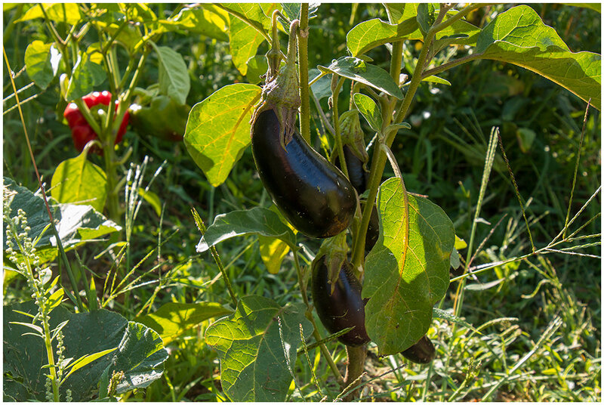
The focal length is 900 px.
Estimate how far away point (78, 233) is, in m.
1.04
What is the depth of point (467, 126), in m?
1.66
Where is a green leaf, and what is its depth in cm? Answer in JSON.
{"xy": [405, 270], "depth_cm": 81.6}
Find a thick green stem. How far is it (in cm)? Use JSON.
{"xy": [377, 161], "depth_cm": 85.7}
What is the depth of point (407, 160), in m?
1.67
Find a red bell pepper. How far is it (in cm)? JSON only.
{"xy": [84, 126], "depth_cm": 136.2}
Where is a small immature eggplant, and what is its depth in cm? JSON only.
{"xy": [301, 181], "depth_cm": 78.9}
